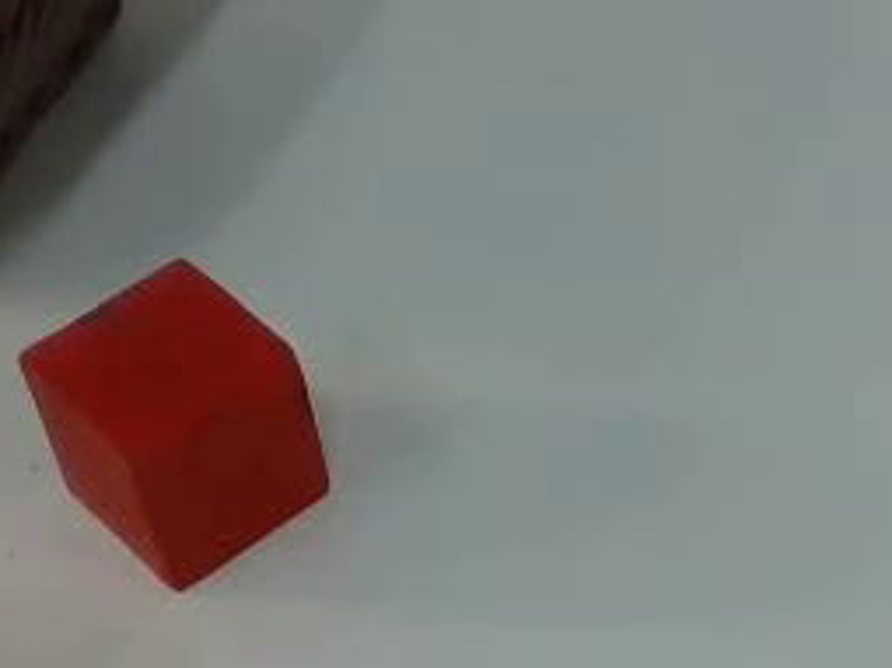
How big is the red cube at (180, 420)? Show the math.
Actual size ~ 6.5 cm
Edges: (111, 302), (251, 541)
Size in pixels = sqrt((251 - 111)**2 + (541 - 302)**2) = 277 px
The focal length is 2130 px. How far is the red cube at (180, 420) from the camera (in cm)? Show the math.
Distance = focal length * actual size / size in pixels = 2130 * 6.5 / 277 = 50.0 cm
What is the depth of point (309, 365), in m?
0.559
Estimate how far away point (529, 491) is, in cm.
52.3
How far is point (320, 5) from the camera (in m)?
0.664
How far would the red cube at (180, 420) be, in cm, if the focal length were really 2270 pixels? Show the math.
Distance = focal length * actual size / size in pixels = 2270 * 6.5 / 277 = 53.3 cm
